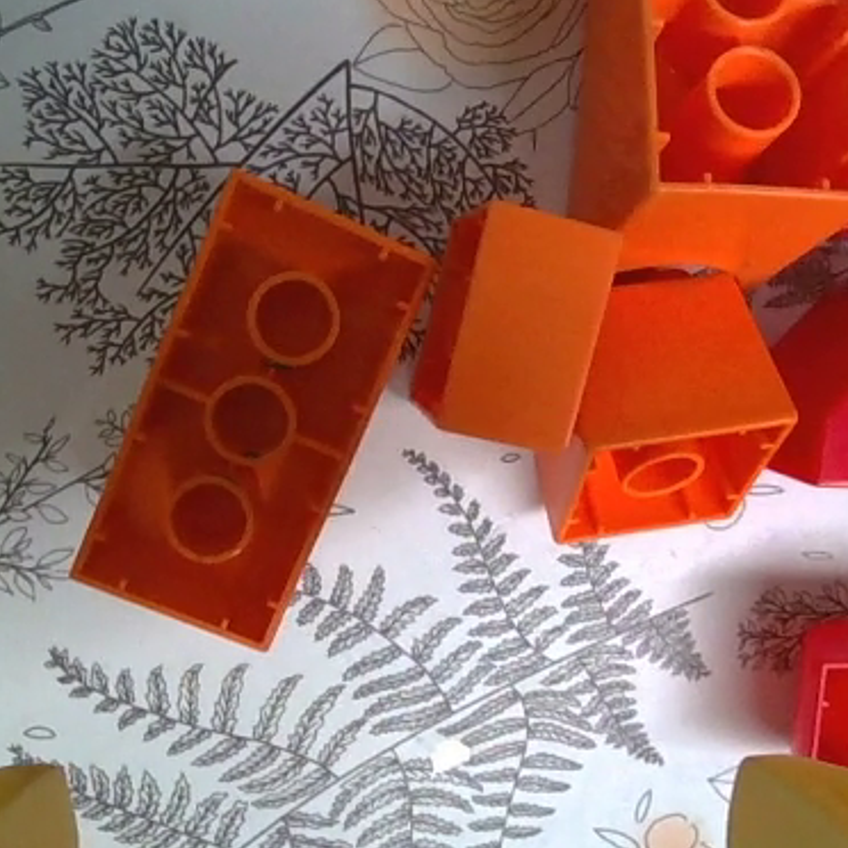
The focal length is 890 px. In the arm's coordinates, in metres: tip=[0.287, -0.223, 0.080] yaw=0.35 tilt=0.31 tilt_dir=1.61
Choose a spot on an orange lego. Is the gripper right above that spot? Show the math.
Orange lego: pixel (299, 302)
Spot straight below the gripper: (363, 610)
Gap right in the picture ≈ -0.009 m
Gap up in the picture ≈ 0.053 m
Picture right, in the arm's axes = (cos(yaw), sin(yaw)) = (cos(0.35), sin(0.35)) = (0.939, 0.343)
Picture up, in the arm's axes = (-sin(yaw), cos(yaw)) = (-0.343, 0.939)
Move = gap right × picture right + gap up × picture up = -0.009 × (0.939, 0.343) + 0.053 × (-0.343, 0.939) = (-0.027, 0.047) m
New position = tip + move = (0.287, -0.223) + (-0.027, 0.047) = (0.260, -0.176) m
Distance to move = √((-0.027)² + 0.047²) = 0.054 m
Lined up (within 0.02 m)? 0.054 ≥ 0.02, so no
